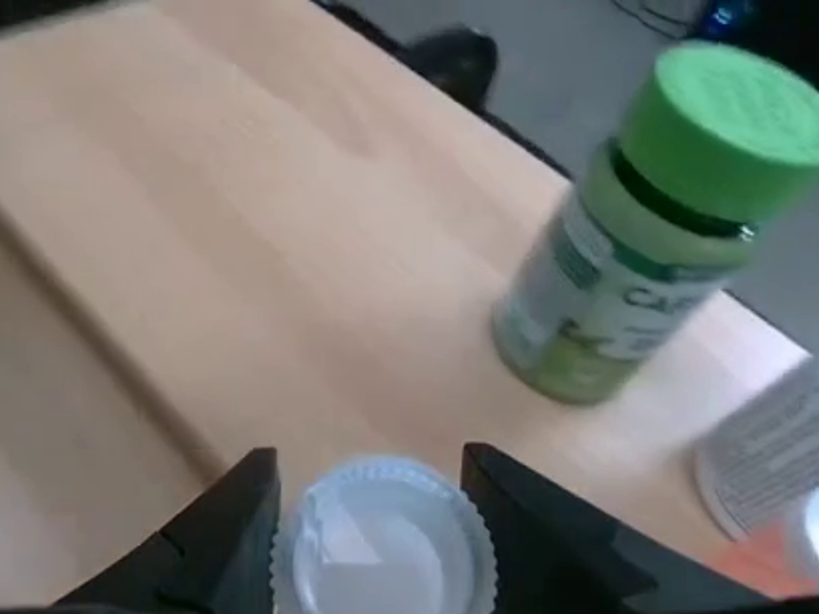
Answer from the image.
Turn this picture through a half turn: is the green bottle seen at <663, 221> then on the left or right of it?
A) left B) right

A

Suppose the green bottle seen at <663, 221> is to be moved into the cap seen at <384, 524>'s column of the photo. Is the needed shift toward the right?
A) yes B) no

B

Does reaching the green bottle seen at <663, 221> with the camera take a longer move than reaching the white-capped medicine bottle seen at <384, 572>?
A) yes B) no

A

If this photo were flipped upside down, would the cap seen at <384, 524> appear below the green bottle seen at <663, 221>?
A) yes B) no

B

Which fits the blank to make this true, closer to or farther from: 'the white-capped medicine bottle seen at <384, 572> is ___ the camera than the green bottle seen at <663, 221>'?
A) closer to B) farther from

A

